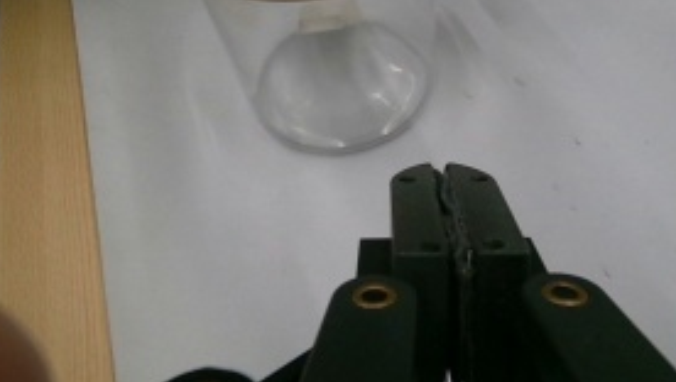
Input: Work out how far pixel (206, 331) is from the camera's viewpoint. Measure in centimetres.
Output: Roughly 18.0 cm.
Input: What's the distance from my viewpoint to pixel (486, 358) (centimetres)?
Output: The camera is 7.6 cm from pixel (486, 358).
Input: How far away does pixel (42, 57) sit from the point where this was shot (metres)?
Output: About 0.281 m from the camera.
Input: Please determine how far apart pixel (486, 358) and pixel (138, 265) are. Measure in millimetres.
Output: They're about 151 mm apart.
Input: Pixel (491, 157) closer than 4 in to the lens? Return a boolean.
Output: false
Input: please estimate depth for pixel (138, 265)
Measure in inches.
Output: It's roughly 7.7 in from the lens.
